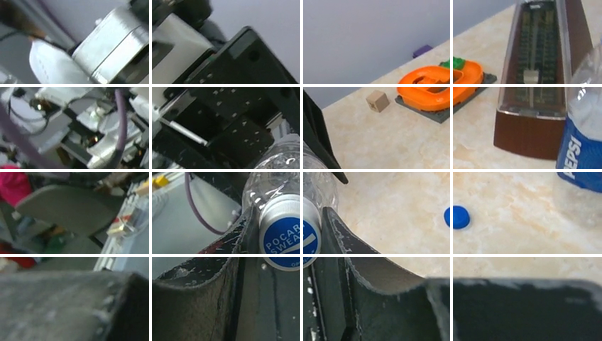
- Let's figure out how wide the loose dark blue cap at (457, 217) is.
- 31 millimeters
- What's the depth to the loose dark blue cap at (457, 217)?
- 395 millimeters
